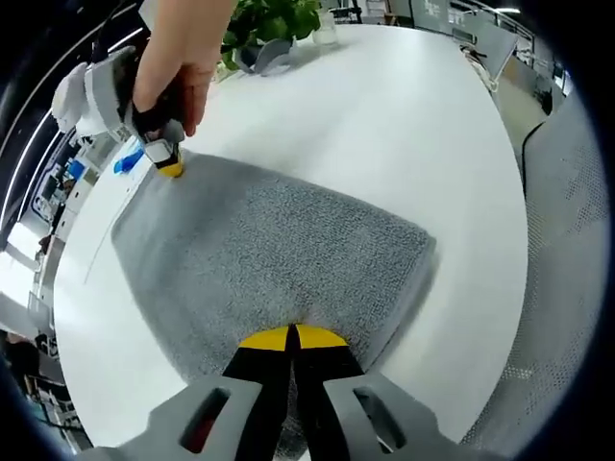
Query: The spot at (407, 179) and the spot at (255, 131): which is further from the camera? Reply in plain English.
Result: Checking the spot at (407, 179) against the spot at (255, 131), the farther from the camera turns out to be the spot at (255, 131).
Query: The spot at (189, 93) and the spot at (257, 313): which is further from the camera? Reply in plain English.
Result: Checking the spot at (189, 93) against the spot at (257, 313), the farther from the camera turns out to be the spot at (189, 93).
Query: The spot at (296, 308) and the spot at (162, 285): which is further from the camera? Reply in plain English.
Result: Checking the spot at (296, 308) against the spot at (162, 285), the farther from the camera turns out to be the spot at (162, 285).
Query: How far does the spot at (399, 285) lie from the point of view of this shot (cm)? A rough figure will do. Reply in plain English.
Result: The range from the camera to the spot at (399, 285) is 10 cm.
